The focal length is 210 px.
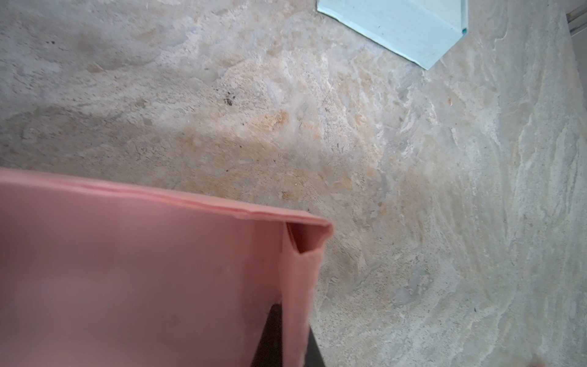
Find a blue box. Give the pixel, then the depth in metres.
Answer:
(396, 28), 0.213 metres

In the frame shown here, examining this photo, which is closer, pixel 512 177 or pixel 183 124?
pixel 183 124

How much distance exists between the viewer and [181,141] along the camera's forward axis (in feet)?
0.492

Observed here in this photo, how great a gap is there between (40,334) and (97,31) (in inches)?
7.01

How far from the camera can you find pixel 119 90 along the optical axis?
0.143 metres

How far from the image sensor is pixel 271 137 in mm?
172

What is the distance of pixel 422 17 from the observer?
203mm

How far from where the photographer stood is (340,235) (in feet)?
0.581

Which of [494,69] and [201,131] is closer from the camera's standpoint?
[201,131]

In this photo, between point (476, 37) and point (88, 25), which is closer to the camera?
point (88, 25)

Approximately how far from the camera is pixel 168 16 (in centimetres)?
16.2

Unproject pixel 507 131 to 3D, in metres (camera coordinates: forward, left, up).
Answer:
(0.279, -0.304, 0.084)

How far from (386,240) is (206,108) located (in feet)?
0.619

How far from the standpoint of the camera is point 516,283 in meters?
0.236

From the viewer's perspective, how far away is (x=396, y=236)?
0.639ft

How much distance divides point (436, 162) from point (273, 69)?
0.197 meters

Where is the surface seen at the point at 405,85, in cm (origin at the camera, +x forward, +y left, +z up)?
(23.2, -13.9, 11.8)

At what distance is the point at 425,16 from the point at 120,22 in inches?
10.46
